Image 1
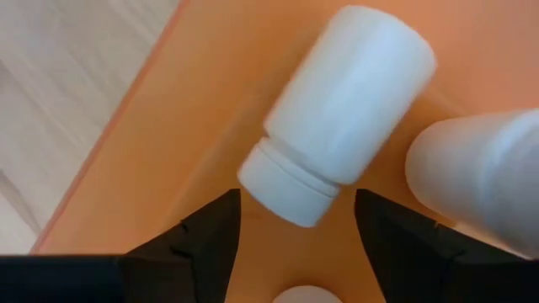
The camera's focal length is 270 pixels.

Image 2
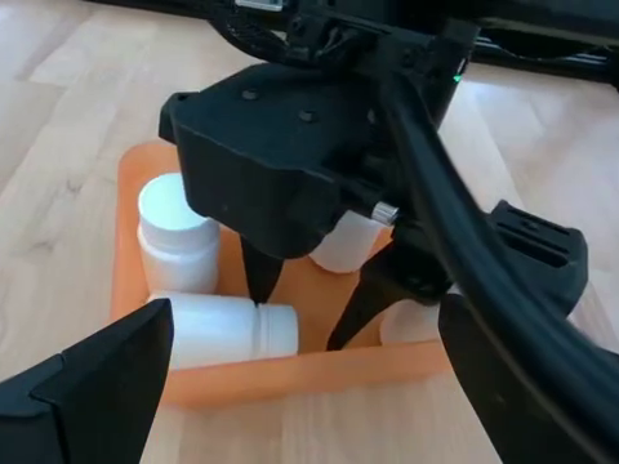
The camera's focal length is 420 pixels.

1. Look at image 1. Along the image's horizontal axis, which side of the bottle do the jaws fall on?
Left.
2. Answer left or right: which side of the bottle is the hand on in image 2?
Right.
